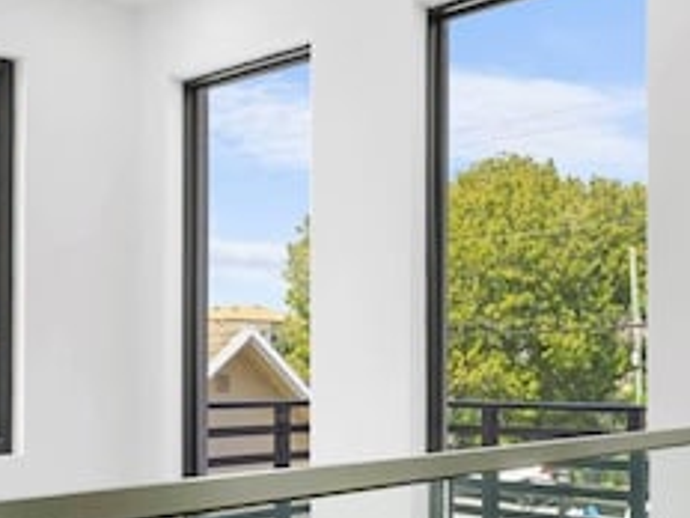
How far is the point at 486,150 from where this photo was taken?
336 cm

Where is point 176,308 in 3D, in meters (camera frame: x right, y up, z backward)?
(-0.70, -0.22, -4.30)

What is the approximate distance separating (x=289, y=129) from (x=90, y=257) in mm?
1030

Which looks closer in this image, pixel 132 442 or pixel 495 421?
pixel 495 421

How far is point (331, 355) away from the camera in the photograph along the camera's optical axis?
11.6ft

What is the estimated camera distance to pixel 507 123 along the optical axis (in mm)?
3322

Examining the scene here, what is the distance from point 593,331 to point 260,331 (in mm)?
1585

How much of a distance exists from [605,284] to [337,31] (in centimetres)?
138

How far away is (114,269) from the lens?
14.5ft

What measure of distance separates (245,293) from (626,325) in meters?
1.79

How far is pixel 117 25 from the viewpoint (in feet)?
14.8

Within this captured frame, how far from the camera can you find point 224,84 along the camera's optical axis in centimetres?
437

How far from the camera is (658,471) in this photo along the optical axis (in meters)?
2.21

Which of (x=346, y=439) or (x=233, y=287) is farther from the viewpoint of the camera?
(x=233, y=287)

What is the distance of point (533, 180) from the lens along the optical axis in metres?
3.24

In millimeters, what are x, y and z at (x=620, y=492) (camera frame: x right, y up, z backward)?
(634, -537, -2153)

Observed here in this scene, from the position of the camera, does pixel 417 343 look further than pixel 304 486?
Yes

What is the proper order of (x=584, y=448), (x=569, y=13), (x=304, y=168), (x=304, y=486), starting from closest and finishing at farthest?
(x=304, y=486) → (x=584, y=448) → (x=569, y=13) → (x=304, y=168)

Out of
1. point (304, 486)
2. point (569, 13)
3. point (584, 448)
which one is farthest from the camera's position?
point (569, 13)

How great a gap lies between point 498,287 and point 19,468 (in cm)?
212

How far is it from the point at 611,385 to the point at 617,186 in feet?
2.04

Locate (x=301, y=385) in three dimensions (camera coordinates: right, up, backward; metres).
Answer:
(-0.16, -0.50, -3.85)

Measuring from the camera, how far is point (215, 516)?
1.34m
